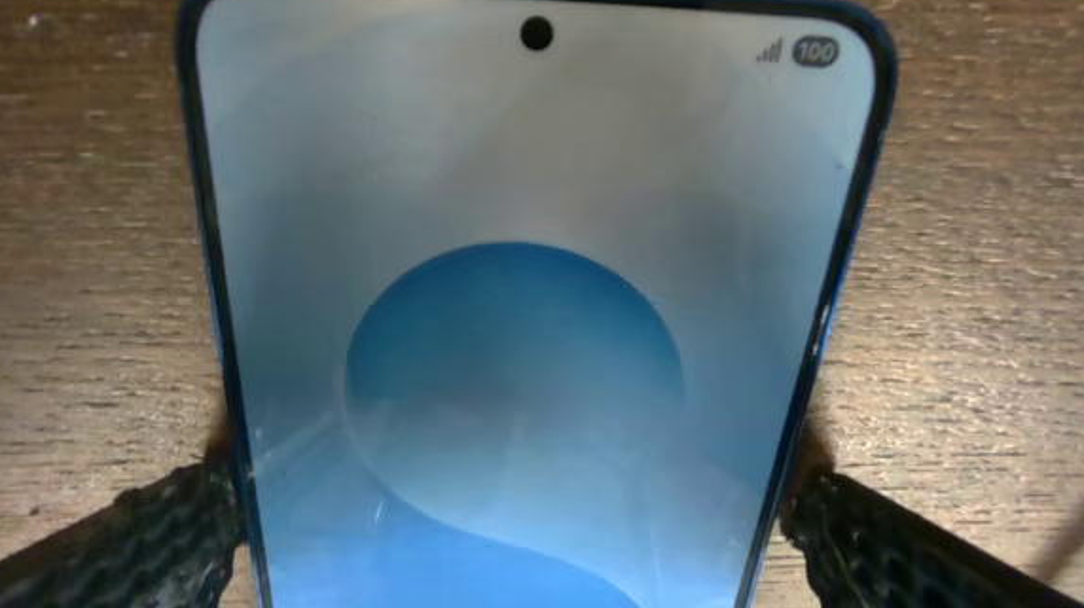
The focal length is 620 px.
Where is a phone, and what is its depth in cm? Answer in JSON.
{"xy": [535, 167], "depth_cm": 6.7}
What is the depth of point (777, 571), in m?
0.102
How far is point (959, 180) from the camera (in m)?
0.077
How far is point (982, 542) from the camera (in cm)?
10.0
